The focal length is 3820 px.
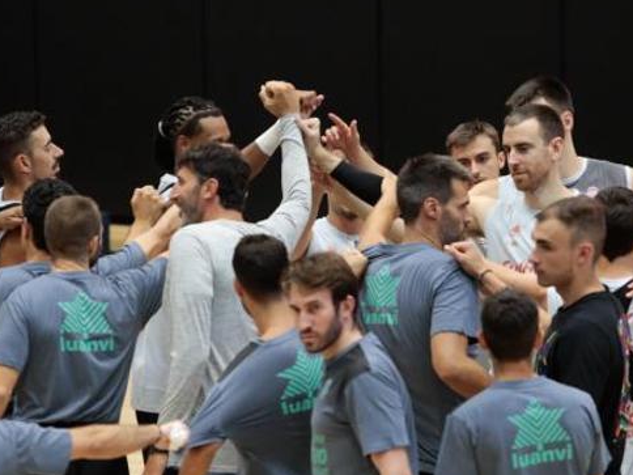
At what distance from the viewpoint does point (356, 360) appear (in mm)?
9890

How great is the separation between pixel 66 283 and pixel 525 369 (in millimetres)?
2113

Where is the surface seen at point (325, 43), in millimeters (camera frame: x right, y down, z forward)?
(65, -1475, 29131)

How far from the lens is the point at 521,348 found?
9883 mm

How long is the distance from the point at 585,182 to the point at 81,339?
9.28 feet

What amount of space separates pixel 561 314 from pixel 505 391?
3.09ft

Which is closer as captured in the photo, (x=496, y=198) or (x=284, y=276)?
(x=284, y=276)

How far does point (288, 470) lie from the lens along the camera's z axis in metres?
10.6

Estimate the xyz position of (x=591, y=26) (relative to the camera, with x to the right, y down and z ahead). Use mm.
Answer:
(1943, -1486, 26981)

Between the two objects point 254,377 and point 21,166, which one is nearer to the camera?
point 254,377

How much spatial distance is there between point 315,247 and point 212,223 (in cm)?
321

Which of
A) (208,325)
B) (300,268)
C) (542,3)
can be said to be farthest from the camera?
(542,3)

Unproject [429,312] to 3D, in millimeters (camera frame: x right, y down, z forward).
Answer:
(330, 218, 11147)

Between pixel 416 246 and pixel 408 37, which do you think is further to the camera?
pixel 408 37

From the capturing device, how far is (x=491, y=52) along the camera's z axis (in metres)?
27.9

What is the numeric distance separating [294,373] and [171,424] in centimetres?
38

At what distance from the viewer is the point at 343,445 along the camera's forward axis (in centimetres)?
999

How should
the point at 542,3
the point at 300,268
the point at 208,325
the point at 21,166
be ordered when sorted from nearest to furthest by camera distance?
the point at 300,268
the point at 208,325
the point at 21,166
the point at 542,3

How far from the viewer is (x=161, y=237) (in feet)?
42.2

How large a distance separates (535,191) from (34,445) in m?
3.64

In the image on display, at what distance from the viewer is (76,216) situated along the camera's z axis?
458 inches

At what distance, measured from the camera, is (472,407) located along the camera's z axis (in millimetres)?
9843

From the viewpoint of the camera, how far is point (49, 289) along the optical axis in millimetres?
11524
